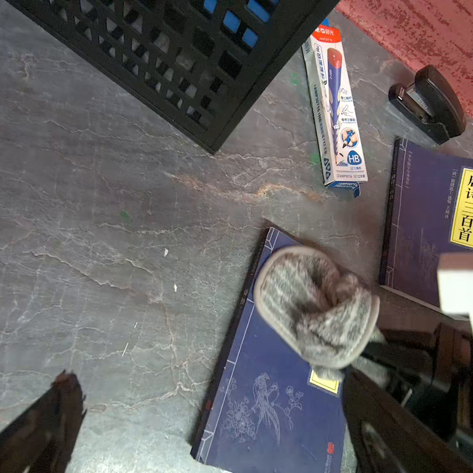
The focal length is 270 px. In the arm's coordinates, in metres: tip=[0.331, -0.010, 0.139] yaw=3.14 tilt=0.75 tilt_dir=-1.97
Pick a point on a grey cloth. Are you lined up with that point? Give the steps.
Grey cloth: pixel (314, 301)
Going straight down, the gripper lands at: (159, 335)
Offset right in the picture ≈ 0.127 m
Offset up in the picture ≈ 0.024 m
Picture right, in the arm's axes = (cos(yaw), sin(yaw)) = (cos(3.14), sin(3.14)) = (-1.000, 0.002)
Picture up, in the arm's axes = (-sin(yaw), cos(yaw)) = (-0.002, -1.000)
Move = offset right × picture right + offset up × picture up = 0.127 × (-1.000, 0.002) + 0.024 × (-0.002, -1.000) = (-0.127, -0.024) m
Goal = tip + move = (0.331, -0.010) + (-0.127, -0.024) = (0.204, -0.034) m
Length of the move = √((-0.127)² + (-0.024)²) = 0.129 m
Lined up (within 0.02 m)? 0.129 ≥ 0.02, so no
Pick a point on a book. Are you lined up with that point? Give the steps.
Book: pixel (445, 191)
Going straight down, the gripper lands at: (159, 335)
Offset right in the picture ≈ 0.349 m
Offset up in the picture ≈ 0.147 m
Picture right, in the arm's axes = (cos(yaw), sin(yaw)) = (cos(3.14), sin(3.14)) = (-1.000, 0.002)
Picture up, in the arm's axes = (-sin(yaw), cos(yaw)) = (-0.002, -1.000)
Move = offset right × picture right + offset up × picture up = 0.349 × (-1.000, 0.002) + 0.147 × (-0.002, -1.000) = (-0.349, -0.146) m
Goal = tip + move = (0.331, -0.010) + (-0.349, -0.146) = (-0.018, -0.156) m
Length of the move = √((-0.349)² + (-0.146)²) = 0.378 m
Lined up (within 0.02 m)? 0.378 ≥ 0.02, so no
